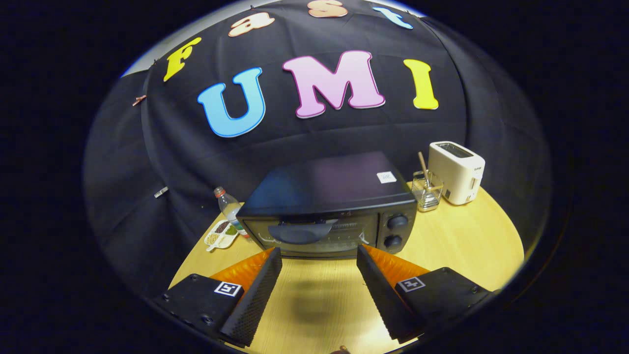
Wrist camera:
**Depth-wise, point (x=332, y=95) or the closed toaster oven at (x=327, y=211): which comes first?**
closed toaster oven at (x=327, y=211)

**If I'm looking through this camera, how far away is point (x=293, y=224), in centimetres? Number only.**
26.2

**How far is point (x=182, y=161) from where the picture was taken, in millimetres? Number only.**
665

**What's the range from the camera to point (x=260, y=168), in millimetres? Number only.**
759

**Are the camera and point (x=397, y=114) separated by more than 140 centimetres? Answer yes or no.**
No

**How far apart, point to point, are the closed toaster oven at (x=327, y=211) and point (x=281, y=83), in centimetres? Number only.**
63.0

